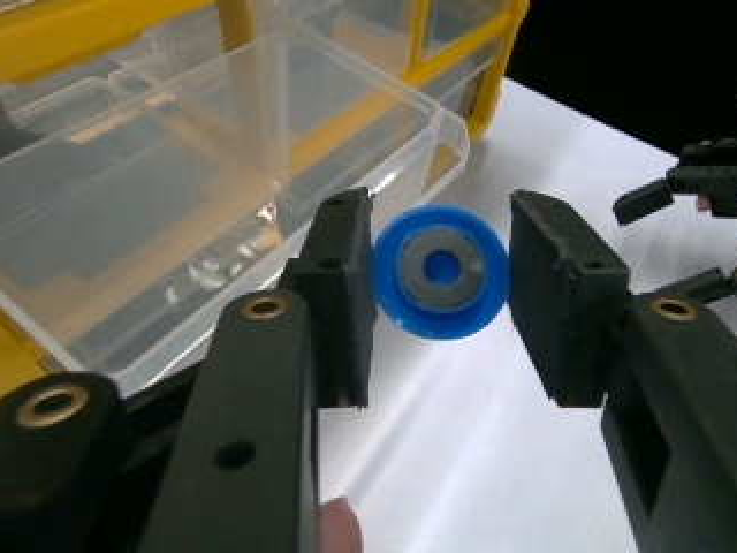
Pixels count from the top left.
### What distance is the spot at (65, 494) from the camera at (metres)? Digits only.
0.052

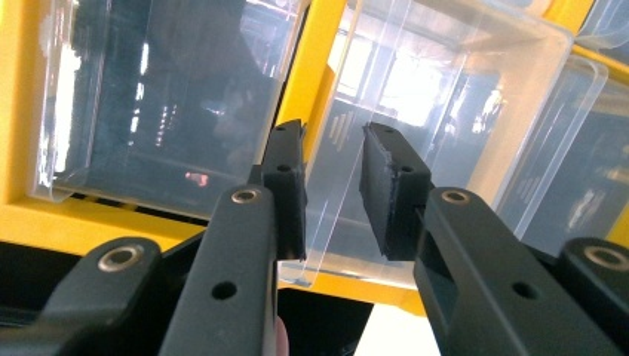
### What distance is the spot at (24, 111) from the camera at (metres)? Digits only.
0.108

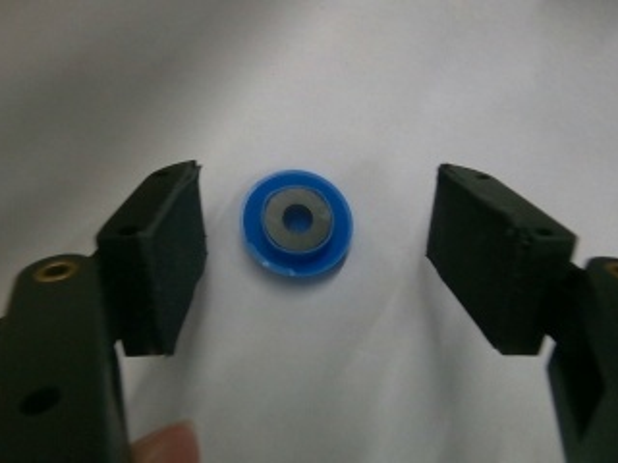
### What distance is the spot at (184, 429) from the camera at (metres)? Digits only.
0.094

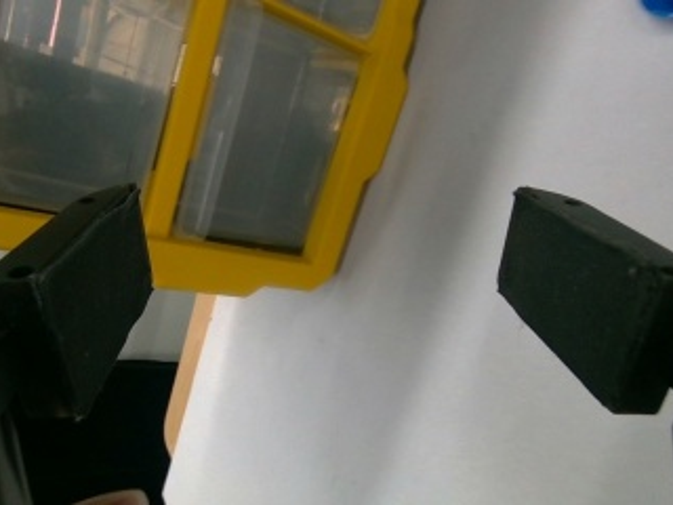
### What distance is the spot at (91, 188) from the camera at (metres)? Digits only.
0.197

